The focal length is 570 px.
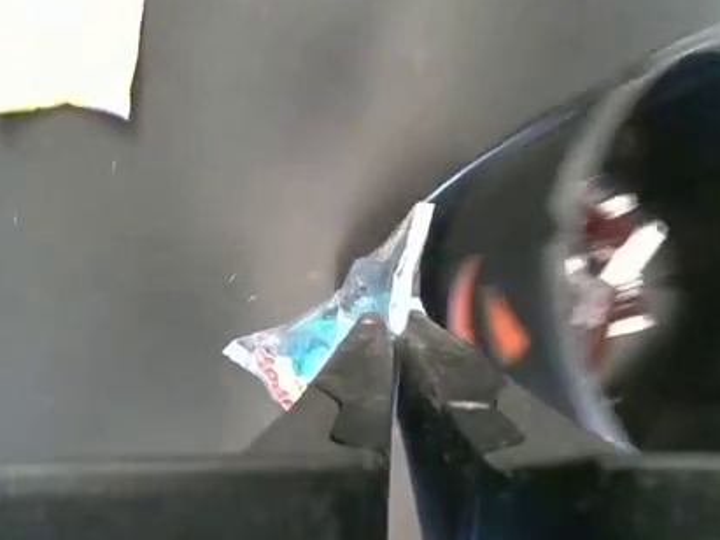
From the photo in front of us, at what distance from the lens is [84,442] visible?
25.2cm

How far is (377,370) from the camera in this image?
0.08 m

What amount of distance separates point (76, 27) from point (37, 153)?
0.195 feet

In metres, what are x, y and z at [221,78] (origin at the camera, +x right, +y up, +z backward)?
(-0.068, 0.094, -0.271)

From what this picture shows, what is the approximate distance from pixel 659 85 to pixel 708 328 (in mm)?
163

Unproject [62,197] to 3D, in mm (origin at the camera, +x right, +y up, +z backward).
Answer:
(-136, 33, -251)

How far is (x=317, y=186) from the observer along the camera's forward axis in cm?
28.3

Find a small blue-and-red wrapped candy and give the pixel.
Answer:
(326, 339)

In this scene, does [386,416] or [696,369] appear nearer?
[386,416]

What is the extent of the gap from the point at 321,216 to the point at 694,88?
0.17m

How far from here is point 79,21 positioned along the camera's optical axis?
24.5 centimetres

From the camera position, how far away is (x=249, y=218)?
0.27 m

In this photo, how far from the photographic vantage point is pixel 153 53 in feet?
0.86

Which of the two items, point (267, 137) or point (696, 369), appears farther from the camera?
point (696, 369)

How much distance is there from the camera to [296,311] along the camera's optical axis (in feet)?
0.92

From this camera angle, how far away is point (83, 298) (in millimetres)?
253

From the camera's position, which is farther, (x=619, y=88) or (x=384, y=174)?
(x=384, y=174)

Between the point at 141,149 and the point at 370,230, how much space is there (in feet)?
0.39
